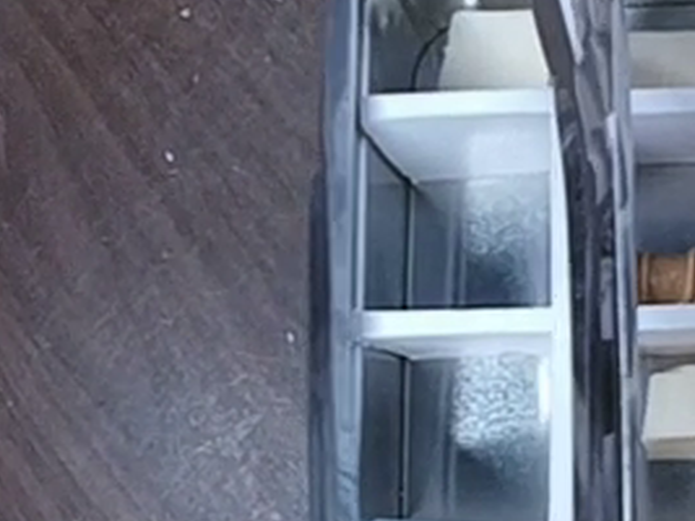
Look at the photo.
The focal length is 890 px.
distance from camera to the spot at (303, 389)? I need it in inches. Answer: Somewhere near 9.2 in.
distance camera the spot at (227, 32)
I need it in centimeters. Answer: 26.7 cm from the camera.
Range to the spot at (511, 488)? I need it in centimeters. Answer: Looks like 20.8 cm.
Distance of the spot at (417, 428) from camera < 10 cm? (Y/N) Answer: N
